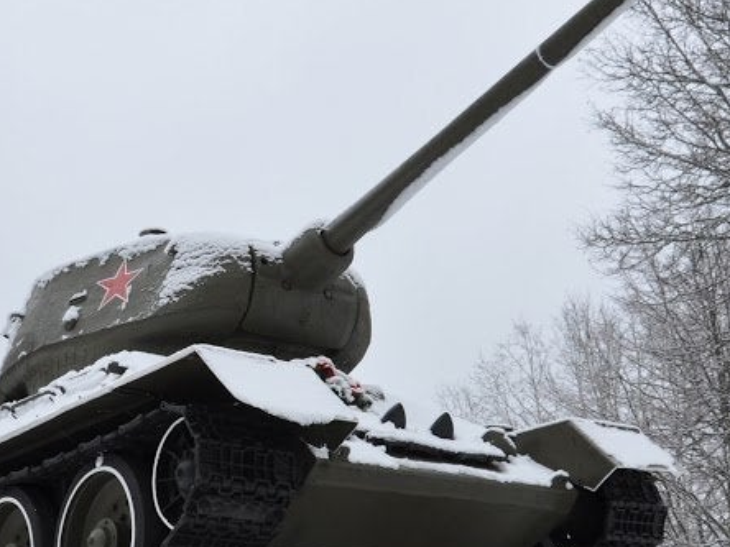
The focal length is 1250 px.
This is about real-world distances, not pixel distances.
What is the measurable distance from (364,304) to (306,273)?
2.68 ft

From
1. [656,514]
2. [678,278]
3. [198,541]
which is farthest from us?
[678,278]

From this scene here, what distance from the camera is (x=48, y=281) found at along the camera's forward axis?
8708mm

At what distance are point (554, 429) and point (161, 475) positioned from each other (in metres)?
2.40

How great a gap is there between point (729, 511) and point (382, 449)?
9.24 metres

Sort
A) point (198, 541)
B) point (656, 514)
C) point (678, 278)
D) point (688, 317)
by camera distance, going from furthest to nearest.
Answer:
point (688, 317) → point (678, 278) → point (656, 514) → point (198, 541)

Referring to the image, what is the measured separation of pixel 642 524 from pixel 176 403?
9.95 ft

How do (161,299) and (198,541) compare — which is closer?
(198,541)

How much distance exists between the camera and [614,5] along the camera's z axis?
263 inches

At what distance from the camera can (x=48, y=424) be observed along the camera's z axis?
6.74 m

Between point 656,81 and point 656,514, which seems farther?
point 656,81

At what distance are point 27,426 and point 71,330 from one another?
135cm

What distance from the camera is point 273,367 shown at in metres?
6.16

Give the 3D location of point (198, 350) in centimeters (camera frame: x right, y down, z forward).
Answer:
(-80, 37, 593)

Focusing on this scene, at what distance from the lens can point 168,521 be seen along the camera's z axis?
246 inches

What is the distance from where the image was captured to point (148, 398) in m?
6.36

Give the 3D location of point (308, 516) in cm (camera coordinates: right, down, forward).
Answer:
(-30, 128, 655)

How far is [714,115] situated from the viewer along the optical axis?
11.6 m

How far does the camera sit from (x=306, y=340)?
805 centimetres

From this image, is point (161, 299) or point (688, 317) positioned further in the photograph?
point (688, 317)

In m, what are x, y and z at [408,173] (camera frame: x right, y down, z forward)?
(0.25, -0.59, 7.41)

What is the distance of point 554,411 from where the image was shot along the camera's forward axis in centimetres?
1981

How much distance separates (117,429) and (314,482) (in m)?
1.10
